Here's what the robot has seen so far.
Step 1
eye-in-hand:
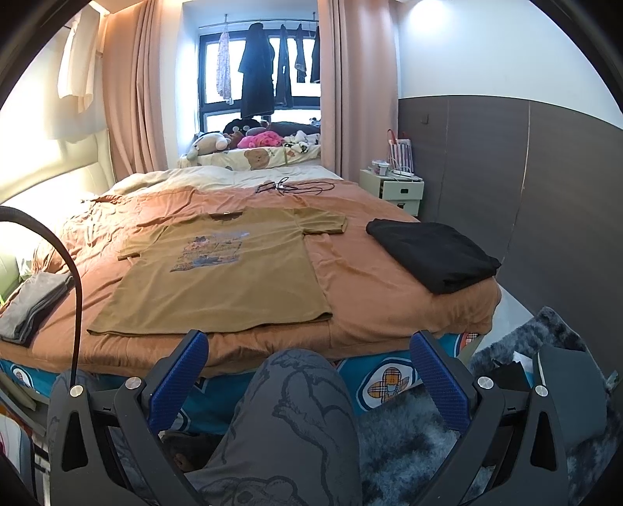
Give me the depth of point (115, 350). 27.8 cm
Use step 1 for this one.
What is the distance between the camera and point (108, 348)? 27.5 cm
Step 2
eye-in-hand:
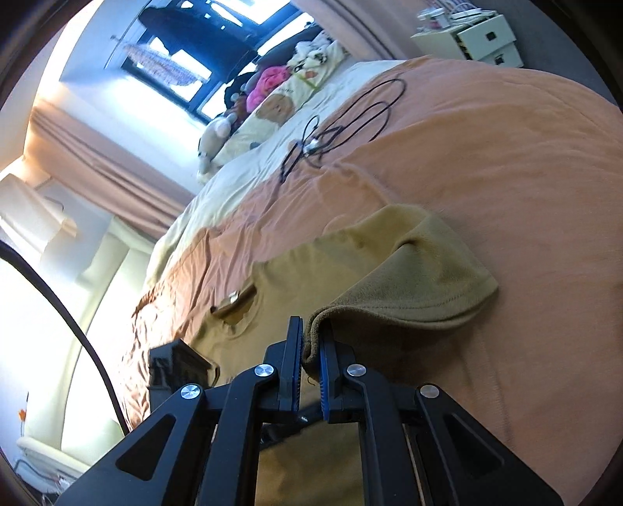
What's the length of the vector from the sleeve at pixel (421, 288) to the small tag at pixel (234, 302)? 27.0 cm
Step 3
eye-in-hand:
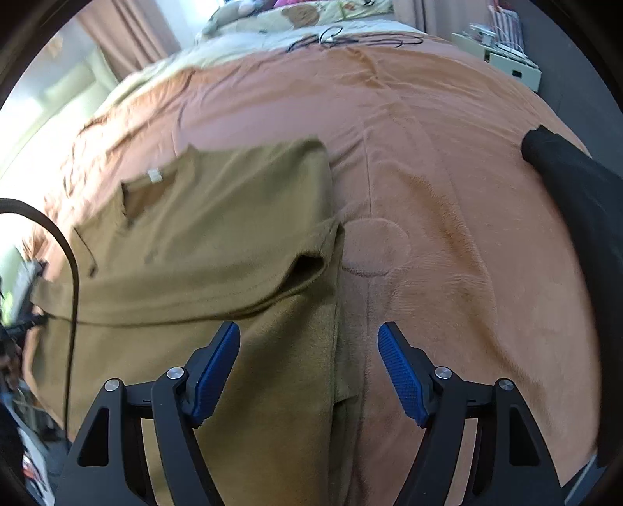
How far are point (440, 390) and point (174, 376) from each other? 8.9 cm
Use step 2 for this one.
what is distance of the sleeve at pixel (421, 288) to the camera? 14.6 cm
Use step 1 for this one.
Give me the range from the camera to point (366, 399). 43.3 cm
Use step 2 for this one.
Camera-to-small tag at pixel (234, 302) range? 34.5 cm
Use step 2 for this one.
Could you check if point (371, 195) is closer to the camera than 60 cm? Yes
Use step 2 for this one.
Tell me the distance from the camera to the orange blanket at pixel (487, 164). 19.1 cm
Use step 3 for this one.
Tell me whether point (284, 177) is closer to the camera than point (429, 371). No
